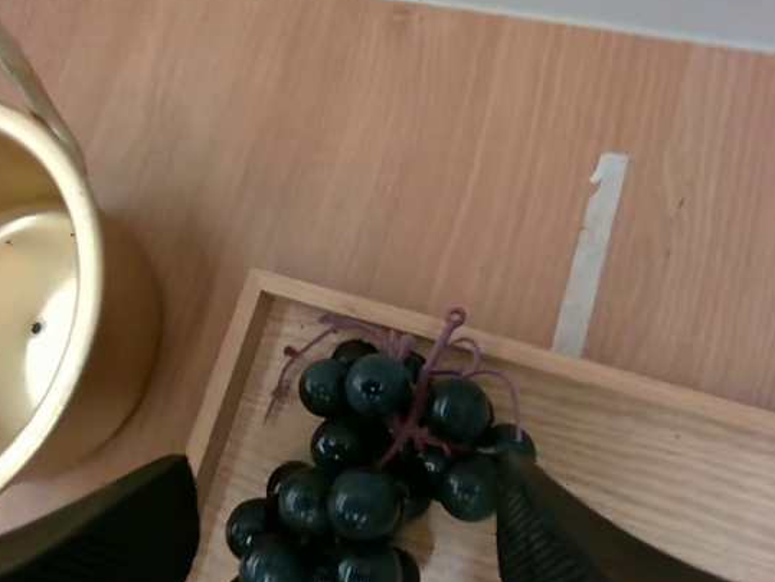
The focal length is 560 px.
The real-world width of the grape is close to 2.2cm.
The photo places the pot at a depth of 26.6cm.
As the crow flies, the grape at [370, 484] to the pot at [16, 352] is 20.8cm.
